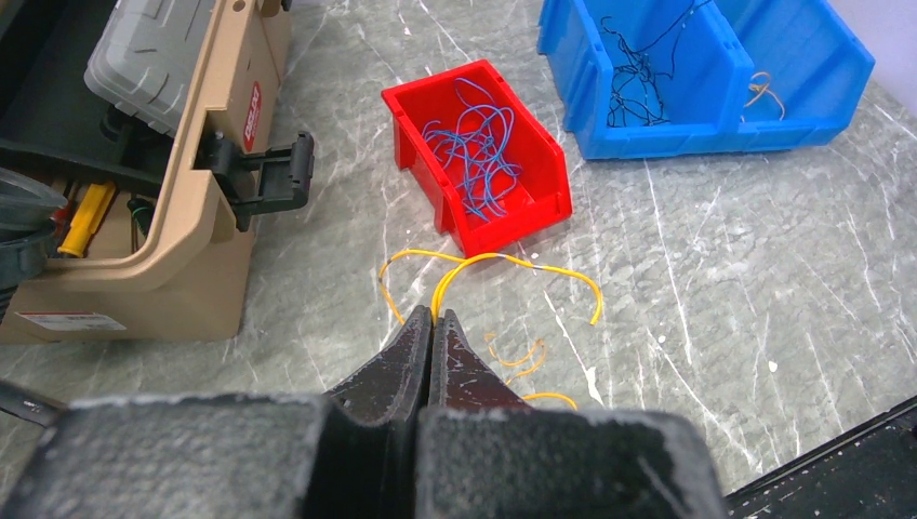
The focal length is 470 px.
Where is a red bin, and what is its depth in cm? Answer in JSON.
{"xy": [422, 102], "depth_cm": 47.0}
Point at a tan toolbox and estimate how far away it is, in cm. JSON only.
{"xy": [58, 308], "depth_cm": 30.8}
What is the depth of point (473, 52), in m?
0.601
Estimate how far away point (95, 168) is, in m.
0.363
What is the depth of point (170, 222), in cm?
25.4
